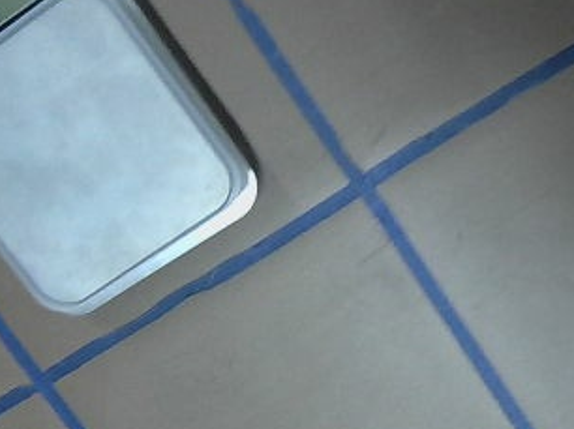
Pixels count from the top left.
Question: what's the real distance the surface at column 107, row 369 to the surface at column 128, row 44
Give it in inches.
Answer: 8.0

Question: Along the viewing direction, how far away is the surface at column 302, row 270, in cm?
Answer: 52.5

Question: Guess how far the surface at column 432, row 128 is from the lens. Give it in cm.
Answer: 49.6

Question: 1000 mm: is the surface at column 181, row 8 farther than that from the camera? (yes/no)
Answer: no

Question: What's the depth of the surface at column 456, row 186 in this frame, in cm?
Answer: 49.9

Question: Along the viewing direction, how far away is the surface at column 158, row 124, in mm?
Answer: 489

